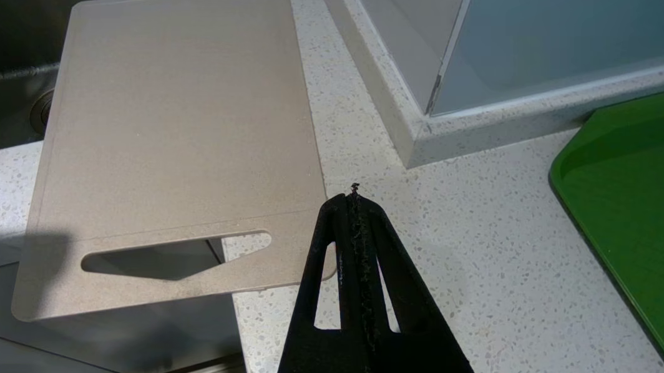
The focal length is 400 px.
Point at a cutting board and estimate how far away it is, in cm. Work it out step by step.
Position in the image: (173, 140)
Edge pixels: (39, 164), (313, 126)
Size in the image = √((313 − 39)² + (164 − 126)²) = 277 px
Real size ≈ 25.0 cm
Distance = focal length × real size / size in the image = 400 × 25.0 / 277 = 36.1 cm
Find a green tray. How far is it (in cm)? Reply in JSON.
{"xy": [648, 201], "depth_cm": 33.4}
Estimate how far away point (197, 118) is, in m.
0.38
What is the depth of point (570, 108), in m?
0.34
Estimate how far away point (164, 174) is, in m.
0.35
